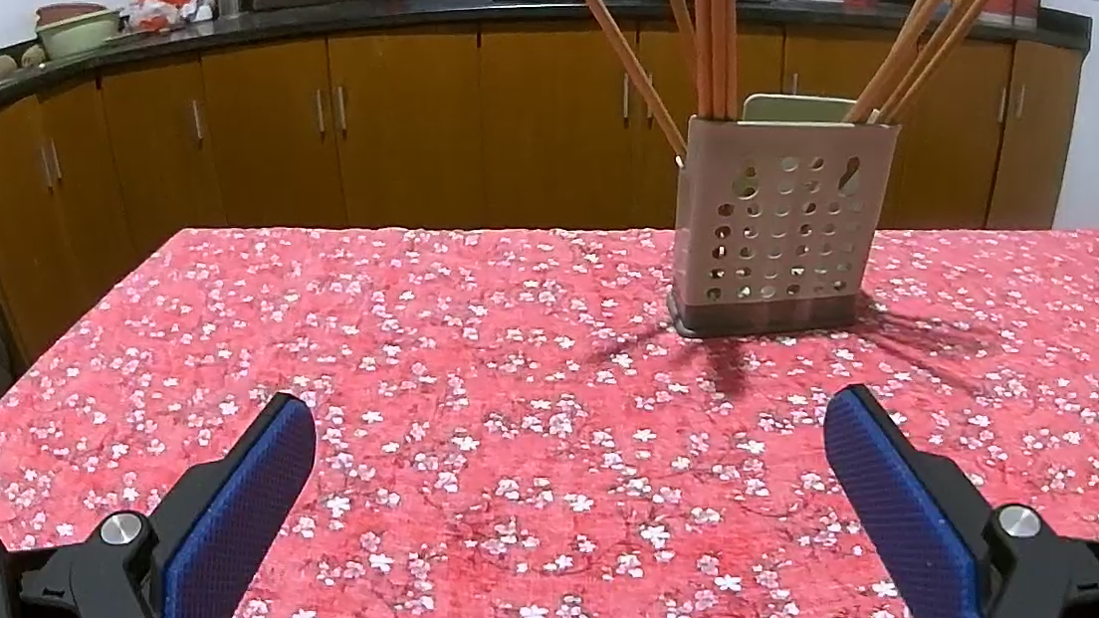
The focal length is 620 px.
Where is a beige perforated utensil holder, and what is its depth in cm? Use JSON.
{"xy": [779, 194], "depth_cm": 34.5}
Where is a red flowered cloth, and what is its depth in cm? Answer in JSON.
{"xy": [569, 593], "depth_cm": 21.2}
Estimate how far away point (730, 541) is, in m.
0.234
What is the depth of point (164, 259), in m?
0.471
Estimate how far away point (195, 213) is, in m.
1.520
